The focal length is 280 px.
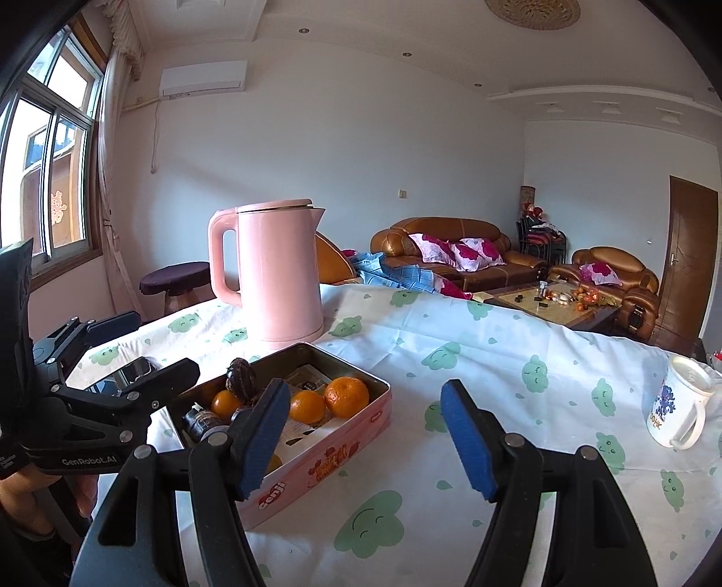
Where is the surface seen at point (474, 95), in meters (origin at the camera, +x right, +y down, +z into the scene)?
(1.557, -3.034, 2.791)

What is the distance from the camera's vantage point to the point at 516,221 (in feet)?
12.557

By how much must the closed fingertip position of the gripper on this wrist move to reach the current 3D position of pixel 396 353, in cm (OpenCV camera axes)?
(4.8, 2.8, 28.7)

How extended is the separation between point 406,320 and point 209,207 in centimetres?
228.5

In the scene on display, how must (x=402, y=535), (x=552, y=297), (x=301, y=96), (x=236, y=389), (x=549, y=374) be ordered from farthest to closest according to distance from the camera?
(x=301, y=96) → (x=552, y=297) → (x=549, y=374) → (x=236, y=389) → (x=402, y=535)

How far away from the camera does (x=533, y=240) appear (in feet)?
10.899

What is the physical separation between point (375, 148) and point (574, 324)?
2.425 metres

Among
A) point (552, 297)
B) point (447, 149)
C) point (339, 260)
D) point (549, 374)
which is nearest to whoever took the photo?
point (549, 374)

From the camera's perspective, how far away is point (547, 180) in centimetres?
331.1

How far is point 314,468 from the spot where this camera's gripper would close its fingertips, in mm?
120

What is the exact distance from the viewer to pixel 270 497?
0.165 meters

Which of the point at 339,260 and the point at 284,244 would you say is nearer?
the point at 284,244

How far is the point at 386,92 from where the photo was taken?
2.326 meters

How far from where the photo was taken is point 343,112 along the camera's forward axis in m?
2.235

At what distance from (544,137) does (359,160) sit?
10.720ft

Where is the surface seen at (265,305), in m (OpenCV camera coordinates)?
(-0.152, -0.008, 0.407)

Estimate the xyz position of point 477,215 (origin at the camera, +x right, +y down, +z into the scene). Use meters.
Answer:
(1.547, -1.309, 3.408)

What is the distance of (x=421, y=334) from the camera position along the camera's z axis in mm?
434

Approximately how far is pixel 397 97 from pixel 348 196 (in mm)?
1362

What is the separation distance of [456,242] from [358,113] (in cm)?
175.2

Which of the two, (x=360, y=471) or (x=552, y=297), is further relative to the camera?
(x=552, y=297)

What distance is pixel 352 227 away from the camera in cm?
269.9

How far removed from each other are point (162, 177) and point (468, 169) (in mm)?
3497

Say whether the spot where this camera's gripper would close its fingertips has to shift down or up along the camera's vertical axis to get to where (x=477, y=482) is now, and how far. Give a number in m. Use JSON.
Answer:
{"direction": "down", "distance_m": 0.018}

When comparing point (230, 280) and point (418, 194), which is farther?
point (418, 194)

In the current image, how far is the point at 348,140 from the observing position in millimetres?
2372

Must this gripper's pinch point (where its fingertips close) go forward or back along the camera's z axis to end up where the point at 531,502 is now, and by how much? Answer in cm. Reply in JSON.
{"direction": "back", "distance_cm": 8.0}
